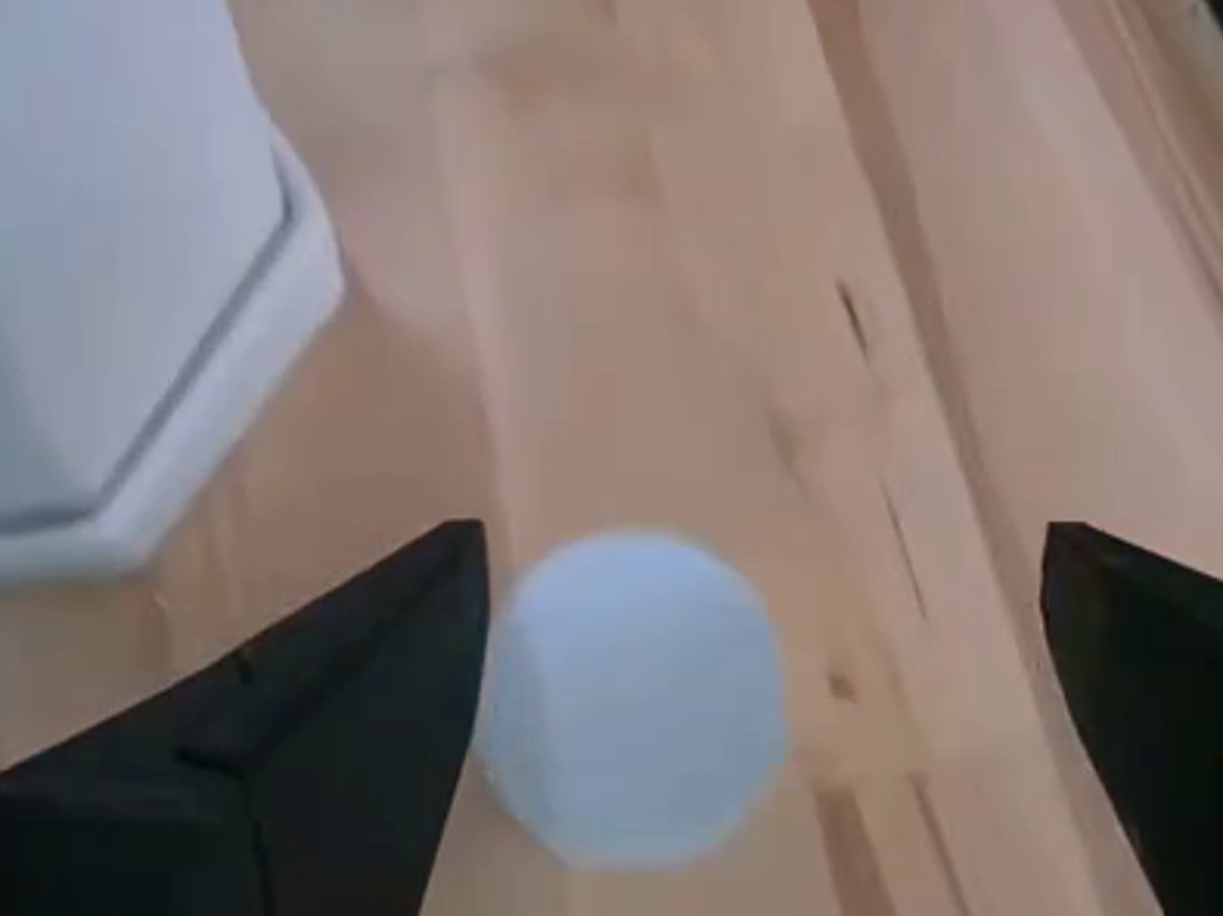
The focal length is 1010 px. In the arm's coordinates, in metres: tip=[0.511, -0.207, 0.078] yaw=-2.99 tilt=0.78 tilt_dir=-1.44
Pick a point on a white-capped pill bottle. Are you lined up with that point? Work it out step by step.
White-capped pill bottle: pixel (628, 690)
Going straight down, the gripper lands at: (738, 660)
Gap right in the picture ≈ -0.016 m
Gap up in the picture ≈ -0.014 m
Picture right, in the arm's axes = (cos(yaw), sin(yaw)) = (cos(-2.99), sin(-2.99)) = (-0.989, -0.151)
Picture up, in the arm's axes = (-sin(yaw), cos(yaw)) = (0.151, -0.989)
Move = gap right × picture right + gap up × picture up = -0.016 × (-0.989, -0.151) + (-0.014) × (0.151, -0.989) = (0.014, 0.016) m
New position = tip + move = (0.511, -0.207) + (0.014, 0.016) = (0.525, -0.191) m
Distance to move = √(0.014² + 0.016²) = 0.021 m
Lined up (within 0.02 m)? 0.021 ≥ 0.02, so no
